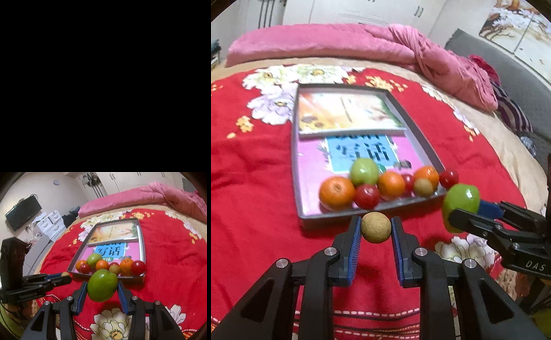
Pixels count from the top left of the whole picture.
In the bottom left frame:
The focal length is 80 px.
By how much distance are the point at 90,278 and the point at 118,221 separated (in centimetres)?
34.1

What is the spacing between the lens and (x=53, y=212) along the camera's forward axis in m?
1.092

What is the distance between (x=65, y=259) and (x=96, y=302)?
0.272m

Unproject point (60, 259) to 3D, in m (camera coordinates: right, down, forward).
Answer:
(-0.221, -0.016, 0.376)

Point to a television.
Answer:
(23, 212)

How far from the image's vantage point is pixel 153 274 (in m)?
0.157

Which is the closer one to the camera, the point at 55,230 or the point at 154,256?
the point at 154,256

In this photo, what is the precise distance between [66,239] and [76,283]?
1.195ft

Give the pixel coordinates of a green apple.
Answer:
(102, 286)

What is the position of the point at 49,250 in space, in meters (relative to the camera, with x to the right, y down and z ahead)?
(-0.426, -0.099, 0.537)

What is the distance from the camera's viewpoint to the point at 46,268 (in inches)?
13.71

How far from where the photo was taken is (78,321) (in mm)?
156

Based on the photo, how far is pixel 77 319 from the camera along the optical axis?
159 mm

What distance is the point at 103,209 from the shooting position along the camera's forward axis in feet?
2.035

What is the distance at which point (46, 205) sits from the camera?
118.0cm

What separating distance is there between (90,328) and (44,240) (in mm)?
1358

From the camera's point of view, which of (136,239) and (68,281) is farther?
(136,239)

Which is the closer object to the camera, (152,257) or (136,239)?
(152,257)

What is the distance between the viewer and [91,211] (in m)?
0.674
